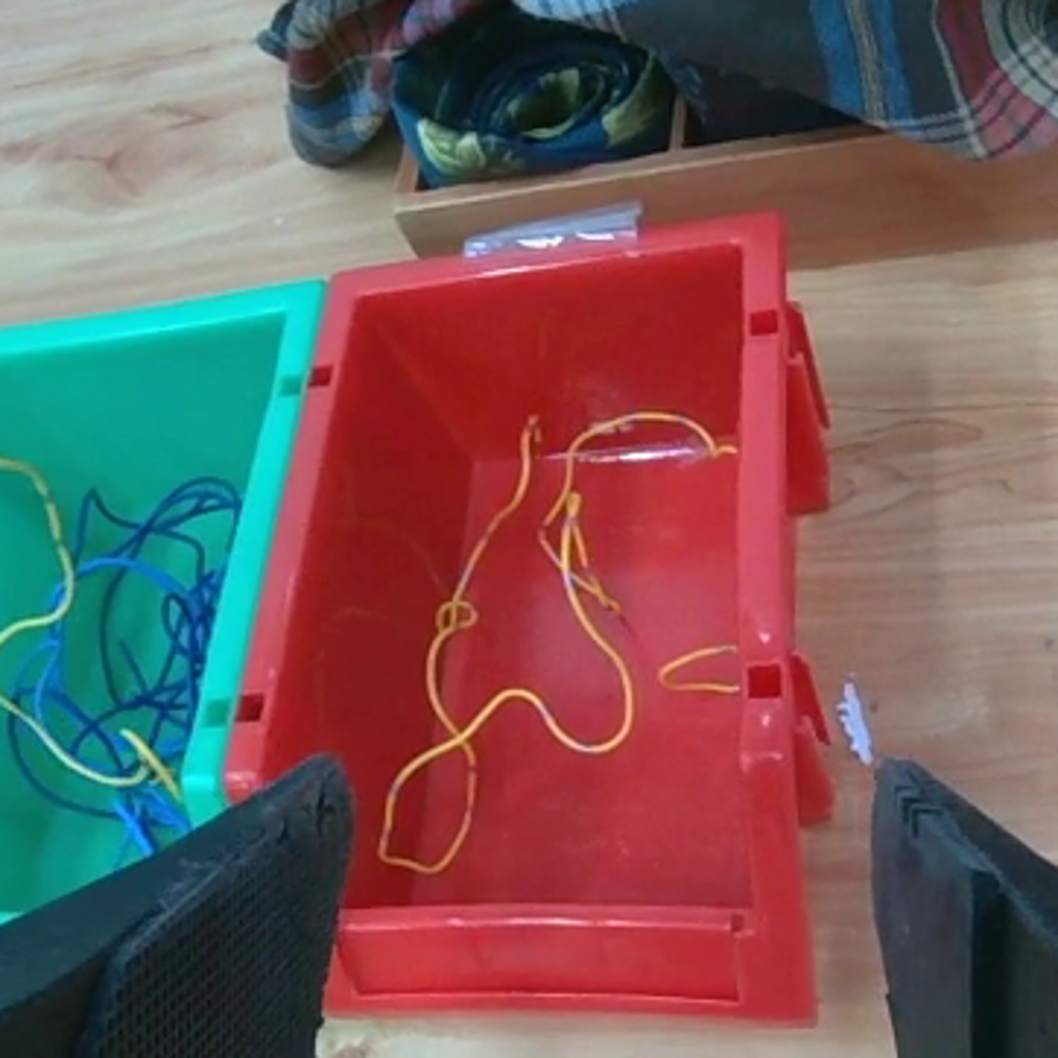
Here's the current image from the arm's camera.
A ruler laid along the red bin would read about 17.9 centimetres.
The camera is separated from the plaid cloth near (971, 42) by 29.3 centimetres.
